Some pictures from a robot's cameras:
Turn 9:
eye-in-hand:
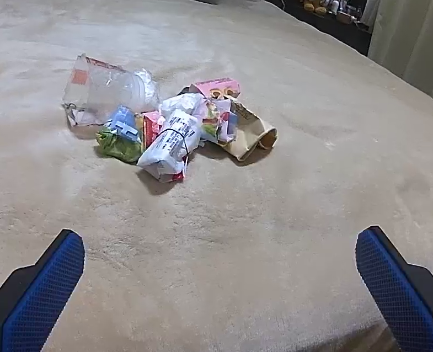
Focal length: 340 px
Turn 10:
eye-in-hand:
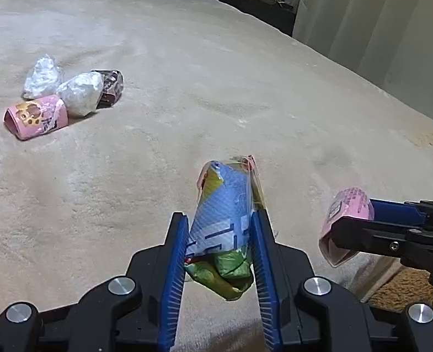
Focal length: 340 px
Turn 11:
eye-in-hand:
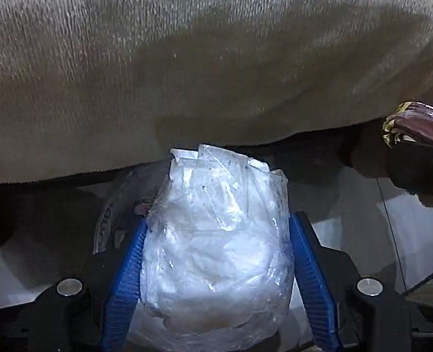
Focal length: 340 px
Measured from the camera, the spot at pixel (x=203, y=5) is 4.7 in away.
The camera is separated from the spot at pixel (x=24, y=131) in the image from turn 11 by 6.0 in.
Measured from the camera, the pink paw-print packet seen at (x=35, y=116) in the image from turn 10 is 12.0 in away.
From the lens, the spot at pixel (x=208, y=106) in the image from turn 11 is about 7.1 in away.
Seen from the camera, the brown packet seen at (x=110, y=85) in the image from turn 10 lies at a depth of 15.9 in.
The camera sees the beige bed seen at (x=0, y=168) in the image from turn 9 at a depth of 9.7 in.
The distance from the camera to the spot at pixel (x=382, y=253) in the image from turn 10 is 6.7 in.
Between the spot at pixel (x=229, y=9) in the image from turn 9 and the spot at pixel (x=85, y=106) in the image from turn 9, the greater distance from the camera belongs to the spot at pixel (x=229, y=9) in the image from turn 9.
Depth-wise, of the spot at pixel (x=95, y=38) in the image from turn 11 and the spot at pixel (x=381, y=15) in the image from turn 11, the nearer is the spot at pixel (x=95, y=38) in the image from turn 11.
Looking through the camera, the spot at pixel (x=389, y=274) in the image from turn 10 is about 17.0 in away.
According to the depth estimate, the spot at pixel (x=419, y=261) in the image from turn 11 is 24.4 in from the camera.
